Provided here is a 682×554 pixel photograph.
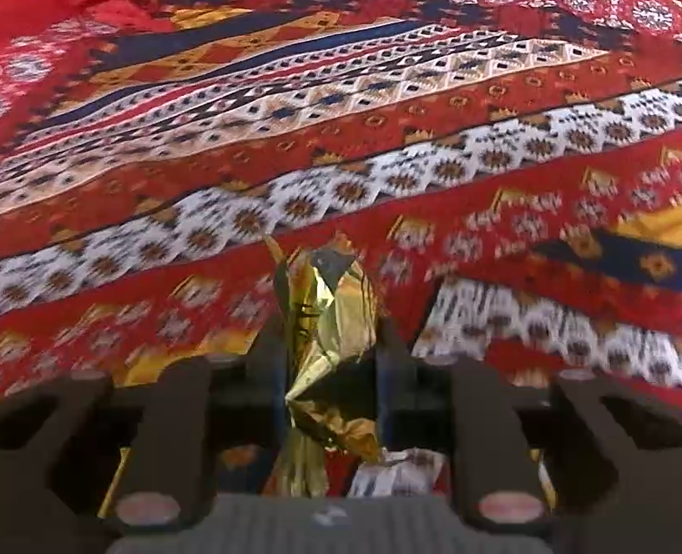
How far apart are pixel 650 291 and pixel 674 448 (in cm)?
17.8

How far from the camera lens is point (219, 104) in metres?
0.326

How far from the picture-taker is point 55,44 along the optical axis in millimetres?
363

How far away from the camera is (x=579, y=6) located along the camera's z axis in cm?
35.0

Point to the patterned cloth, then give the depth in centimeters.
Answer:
(421, 116), 30.3 centimeters

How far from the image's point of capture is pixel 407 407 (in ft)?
0.292

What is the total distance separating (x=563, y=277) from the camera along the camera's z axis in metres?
0.234

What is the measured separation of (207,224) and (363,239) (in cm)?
7.1

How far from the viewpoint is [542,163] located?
27.3 cm

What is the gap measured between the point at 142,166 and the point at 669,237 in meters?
0.249

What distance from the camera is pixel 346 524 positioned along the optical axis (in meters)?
0.061

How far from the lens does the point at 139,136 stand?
321mm

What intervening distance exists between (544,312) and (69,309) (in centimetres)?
19.4

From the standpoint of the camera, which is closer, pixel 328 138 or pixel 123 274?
pixel 123 274

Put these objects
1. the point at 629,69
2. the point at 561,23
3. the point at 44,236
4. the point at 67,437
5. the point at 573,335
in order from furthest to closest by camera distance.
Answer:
the point at 561,23 > the point at 629,69 > the point at 44,236 > the point at 573,335 > the point at 67,437

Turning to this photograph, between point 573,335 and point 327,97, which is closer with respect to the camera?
point 573,335

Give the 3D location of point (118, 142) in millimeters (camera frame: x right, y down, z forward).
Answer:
(-122, -71, 318)

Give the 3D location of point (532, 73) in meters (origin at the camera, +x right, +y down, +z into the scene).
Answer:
(0.105, -0.108, 0.315)
